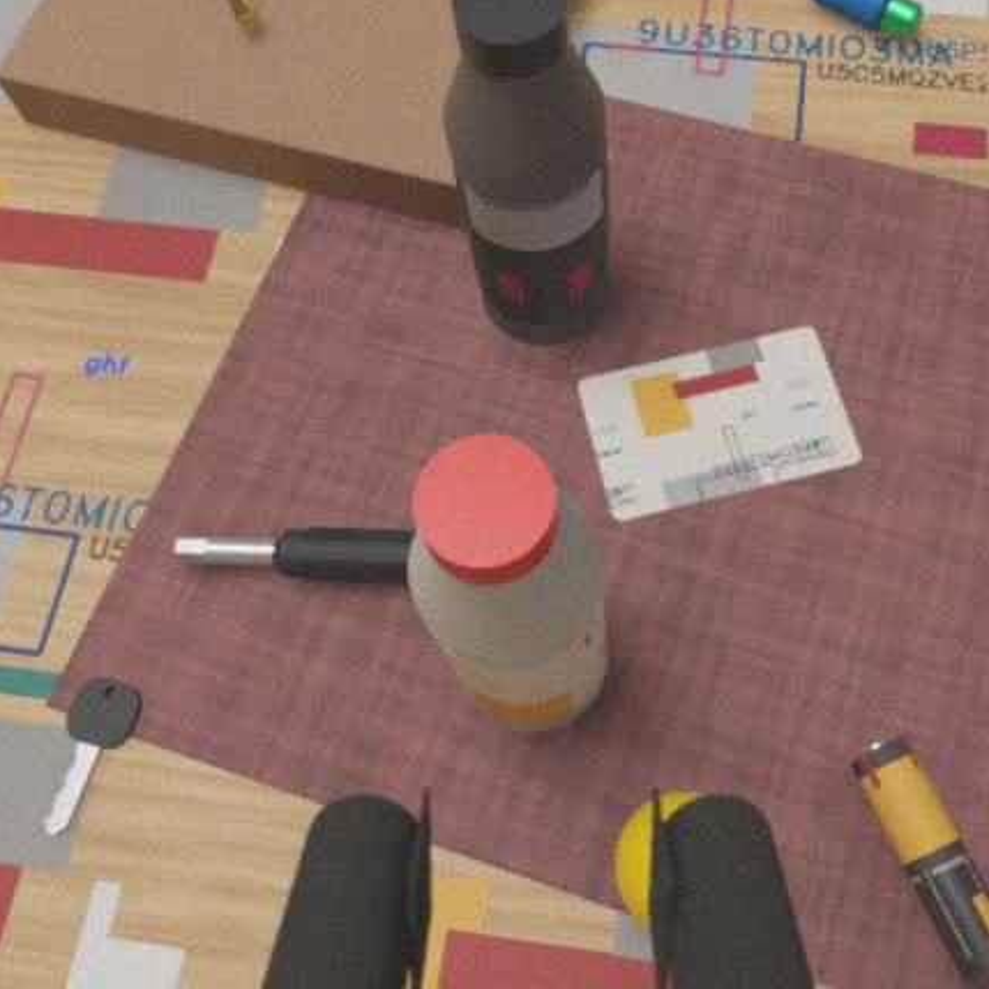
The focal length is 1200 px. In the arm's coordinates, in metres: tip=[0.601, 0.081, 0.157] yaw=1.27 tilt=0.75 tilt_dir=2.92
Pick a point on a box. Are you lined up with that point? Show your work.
Box: at (312, 51)
Spot straight below the gripper: (594, 920)
Offset right in the picture ≈ -0.102 m
Offset up in the picture ≈ 0.299 m
Picture right, in the arm's axes = (cos(yaw), sin(yaw)) = (cos(1.27), sin(1.27)) = (0.296, 0.955)
Picture up, in the arm's axes = (-sin(yaw), cos(yaw)) = (-0.955, 0.296)
Move = offset right × picture right + offset up × picture up = -0.102 × (0.296, 0.955) + 0.299 × (-0.955, 0.296) = (-0.316, -0.009) m
New position = tip + move = (0.601, 0.081) + (-0.316, -0.009) = (0.285, 0.072) m
Distance to move = √((-0.316)² + (-0.009)²) = 0.316 m
Lined up (within 0.02 m)? 0.316 ≥ 0.02, so no
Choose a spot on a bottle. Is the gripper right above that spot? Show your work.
Bottle: at (510, 582)
Spot straight below the gripper: (594, 920)
Offset right in the picture ≈ -0.014 m
Offset up in the picture ≈ 0.064 m
Picture right, in the arm's axes = (cos(yaw), sin(yaw)) = (cos(1.27), sin(1.27)) = (0.296, 0.955)
Picture up, in the arm's axes = (-sin(yaw), cos(yaw)) = (-0.955, 0.296)
Move = offset right × picture right + offset up × picture up = -0.014 × (0.296, 0.955) + 0.064 × (-0.955, 0.296) = (-0.065, 0.006) m
New position = tip + move = (0.601, 0.081) + (-0.065, 0.006) = (0.536, 0.087) m
Distance to move = √((-0.065)² + 0.006²) = 0.065 m
Lined up (within 0.02 m)? 0.065 ≥ 0.02, so no
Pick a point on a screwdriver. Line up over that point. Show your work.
Screwdriver: at (312, 554)
Spot straight below the gripper: (594, 920)
Offset right in the picture ≈ -0.088 m
Offset up in the picture ≈ 0.108 m
Picture right, in the arm's axes = (cos(yaw), sin(yaw)) = (cos(1.27), sin(1.27)) = (0.296, 0.955)
Picture up, in the arm's axes = (-sin(yaw), cos(yaw)) = (-0.955, 0.296)
Move = offset right × picture right + offset up × picture up = -0.088 × (0.296, 0.955) + 0.108 × (-0.955, 0.296) = (-0.129, -0.052) m
New position = tip + move = (0.601, 0.081) + (-0.129, -0.052) = (0.472, 0.029) m
Distance to move = √((-0.129)² + (-0.052)²) = 0.139 m
Lined up before the move (within 0.02 m)? 0.139 ≥ 0.02, so no
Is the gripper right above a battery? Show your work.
Battery: at (937, 861)
Spot straight below the gripper: (594, 920)
Offset right in the picture ≈ 0.096 m
Offset up in the picture ≈ 0.014 m
Picture right, in the arm's axes = (cos(yaw), sin(yaw)) = (cos(1.27), sin(1.27)) = (0.296, 0.955)
Picture up, in the arm's axes = (-sin(yaw), cos(yaw)) = (-0.955, 0.296)
Move = offset right × picture right + offset up × picture up = 0.096 × (0.296, 0.955) + 0.014 × (-0.955, 0.296) = (0.015, 0.096) m
New position = tip + move = (0.601, 0.081) + (0.015, 0.096) = (0.616, 0.177) m
Distance to move = √(0.015² + 0.096²) = 0.097 m
Lined up (within 0.02 m)? 0.097 ≥ 0.02, so no
